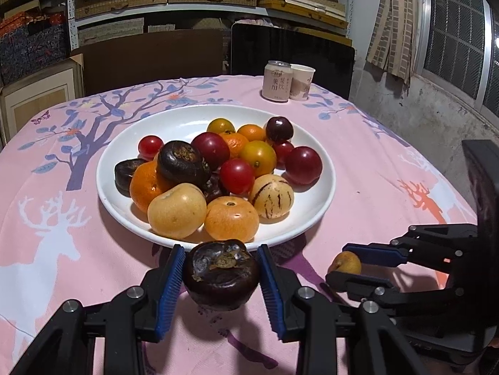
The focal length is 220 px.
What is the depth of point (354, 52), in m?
1.19
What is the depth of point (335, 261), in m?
0.16
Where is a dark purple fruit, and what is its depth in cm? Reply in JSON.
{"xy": [279, 128], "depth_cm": 23.5}
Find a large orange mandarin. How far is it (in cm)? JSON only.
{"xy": [147, 184], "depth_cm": 16.9}
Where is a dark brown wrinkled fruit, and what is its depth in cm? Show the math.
Position in the image: (219, 271)
Edge pixels: (182, 279), (259, 272)
Apparent size = sqrt((259 - 182)**2 + (279 - 272)**2) = 77 px
Real size ~ 3.9 cm
Distance = focal length * real size / apparent size = 220 * 3.9 / 77 = 11.1 cm
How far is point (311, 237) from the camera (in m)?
0.19
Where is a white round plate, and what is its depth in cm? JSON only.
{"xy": [182, 124], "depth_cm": 30.8}
